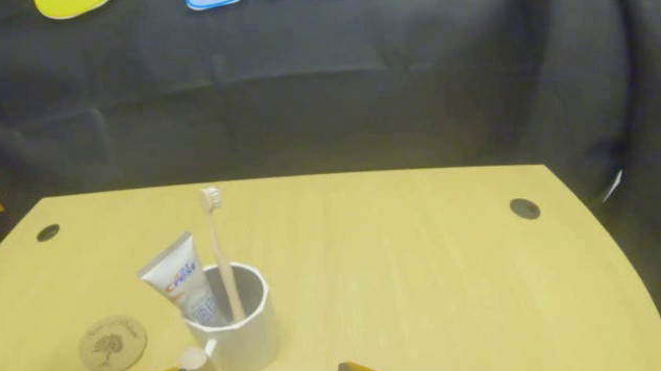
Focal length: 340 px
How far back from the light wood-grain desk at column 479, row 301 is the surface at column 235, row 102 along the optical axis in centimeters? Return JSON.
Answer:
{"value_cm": 29.0}
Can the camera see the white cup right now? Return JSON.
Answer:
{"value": true}
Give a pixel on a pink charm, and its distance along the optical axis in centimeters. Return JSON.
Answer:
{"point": null, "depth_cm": null}
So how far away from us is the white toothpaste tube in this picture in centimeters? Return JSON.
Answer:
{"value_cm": 20.2}
